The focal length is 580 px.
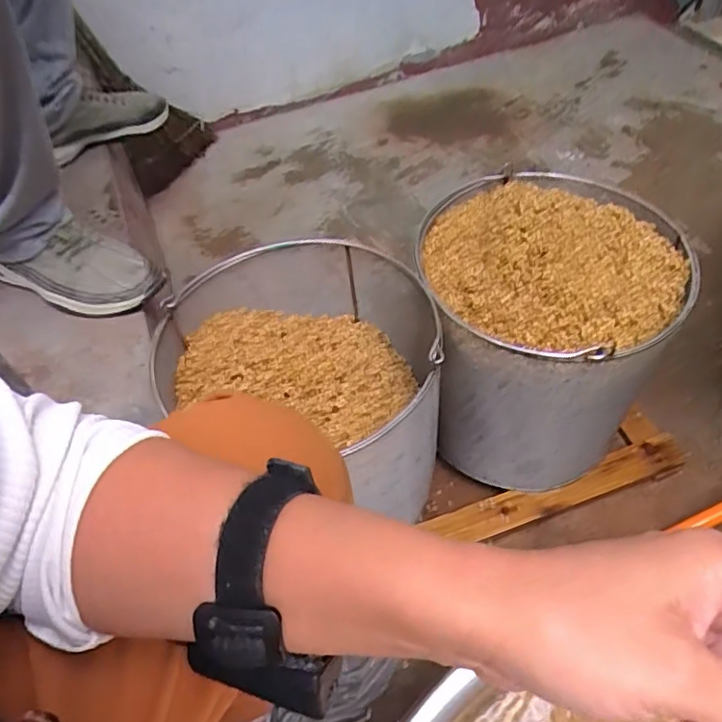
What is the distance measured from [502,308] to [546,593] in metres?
0.443

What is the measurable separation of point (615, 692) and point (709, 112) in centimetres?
150.7

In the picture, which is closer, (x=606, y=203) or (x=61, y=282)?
(x=606, y=203)

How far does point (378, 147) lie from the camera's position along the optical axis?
133.1 cm

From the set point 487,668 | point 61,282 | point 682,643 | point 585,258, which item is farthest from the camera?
point 61,282

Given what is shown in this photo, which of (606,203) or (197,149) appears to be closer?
(606,203)

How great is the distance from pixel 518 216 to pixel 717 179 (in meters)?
0.843

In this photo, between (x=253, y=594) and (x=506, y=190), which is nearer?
(x=253, y=594)

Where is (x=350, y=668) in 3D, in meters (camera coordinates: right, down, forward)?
(-0.011, 0.330, 0.621)

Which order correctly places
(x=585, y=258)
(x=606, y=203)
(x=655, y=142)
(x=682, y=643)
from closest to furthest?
(x=682, y=643)
(x=585, y=258)
(x=606, y=203)
(x=655, y=142)

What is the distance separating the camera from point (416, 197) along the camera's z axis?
47.64 inches

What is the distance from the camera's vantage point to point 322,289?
3.729ft

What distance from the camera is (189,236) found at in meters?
1.188

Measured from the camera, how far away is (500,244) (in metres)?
0.613

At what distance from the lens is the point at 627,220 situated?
65.8 centimetres

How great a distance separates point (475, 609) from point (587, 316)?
0.453 meters

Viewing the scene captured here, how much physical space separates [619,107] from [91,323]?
1.257m

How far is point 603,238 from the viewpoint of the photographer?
0.620 metres

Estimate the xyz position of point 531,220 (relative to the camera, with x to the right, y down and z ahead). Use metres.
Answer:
(0.177, -0.145, 0.604)

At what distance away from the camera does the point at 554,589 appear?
181mm

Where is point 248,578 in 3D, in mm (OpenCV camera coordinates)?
(-43, 84, 224)

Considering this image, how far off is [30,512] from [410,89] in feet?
4.344

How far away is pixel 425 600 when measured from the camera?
19.3 cm
